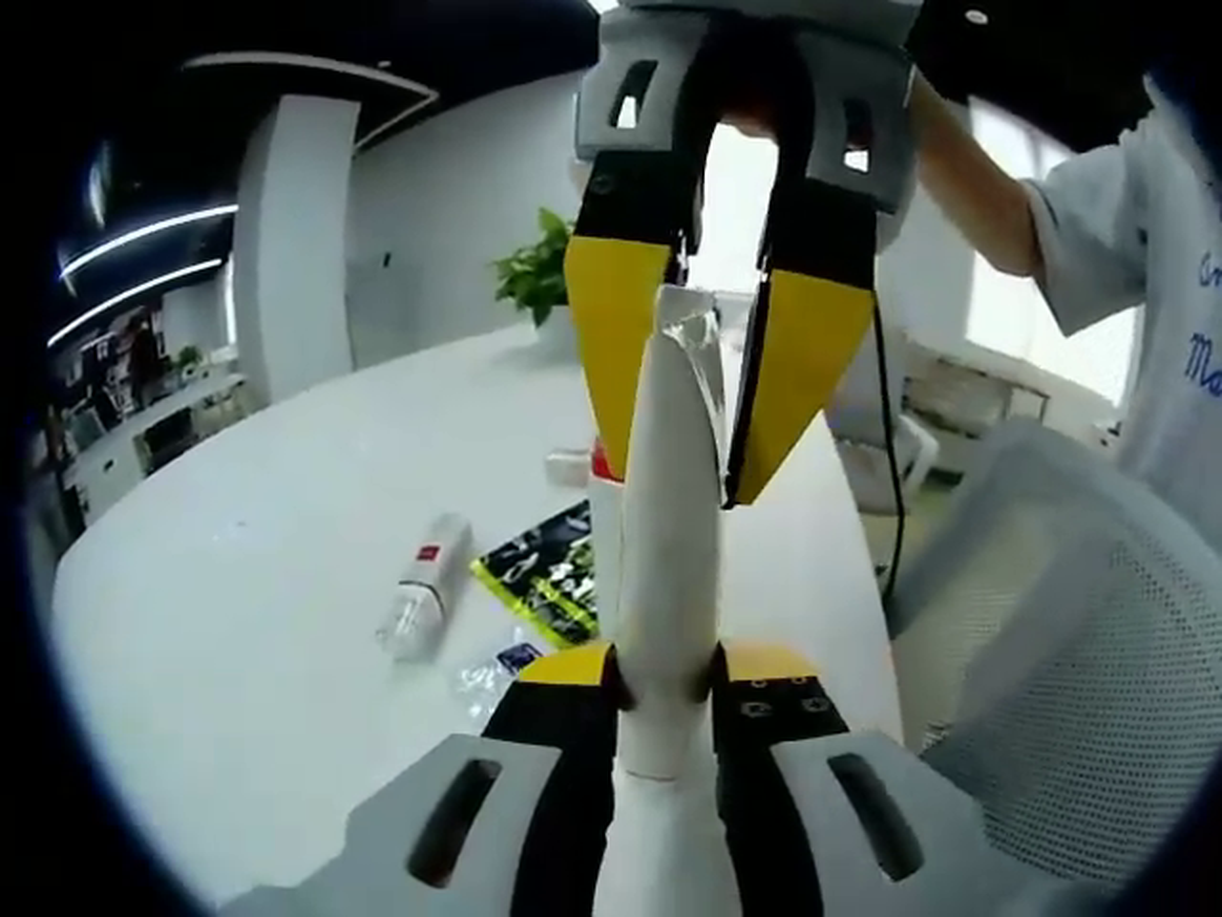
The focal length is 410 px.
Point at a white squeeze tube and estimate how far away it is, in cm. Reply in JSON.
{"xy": [673, 482], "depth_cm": 7.8}
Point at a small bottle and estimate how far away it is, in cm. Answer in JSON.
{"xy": [409, 635], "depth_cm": 18.6}
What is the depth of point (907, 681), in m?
0.199
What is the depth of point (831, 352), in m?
0.068
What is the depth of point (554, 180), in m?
1.886
